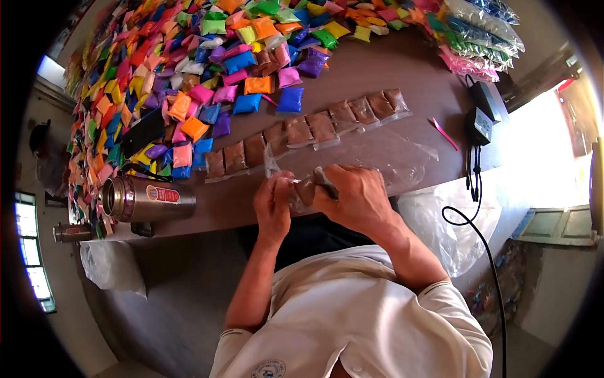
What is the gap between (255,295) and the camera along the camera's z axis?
0.315m

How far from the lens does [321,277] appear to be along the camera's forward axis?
0.340 metres

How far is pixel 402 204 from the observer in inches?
21.96

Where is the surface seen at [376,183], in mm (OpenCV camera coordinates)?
(89, -4, 256)

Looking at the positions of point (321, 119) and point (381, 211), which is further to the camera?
point (321, 119)

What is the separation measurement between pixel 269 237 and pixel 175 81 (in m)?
0.473

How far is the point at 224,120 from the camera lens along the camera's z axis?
380 millimetres

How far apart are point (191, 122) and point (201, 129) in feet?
0.111

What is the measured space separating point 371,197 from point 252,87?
355 mm

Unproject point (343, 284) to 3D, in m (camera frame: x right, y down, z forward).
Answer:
(0.058, 0.177, 0.314)

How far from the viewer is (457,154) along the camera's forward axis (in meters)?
0.366

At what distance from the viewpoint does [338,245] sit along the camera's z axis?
0.428m

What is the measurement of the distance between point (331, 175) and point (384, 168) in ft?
0.535

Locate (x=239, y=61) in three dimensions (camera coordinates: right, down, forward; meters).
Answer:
(-0.160, -0.277, 0.342)

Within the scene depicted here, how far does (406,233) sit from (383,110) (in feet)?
0.858

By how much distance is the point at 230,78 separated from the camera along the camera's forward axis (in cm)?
37.4

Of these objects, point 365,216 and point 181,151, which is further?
point 181,151

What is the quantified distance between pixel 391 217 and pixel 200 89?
0.474 m

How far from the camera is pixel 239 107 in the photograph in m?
0.379

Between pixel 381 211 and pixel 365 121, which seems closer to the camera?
pixel 381 211

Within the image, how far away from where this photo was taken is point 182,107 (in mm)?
351
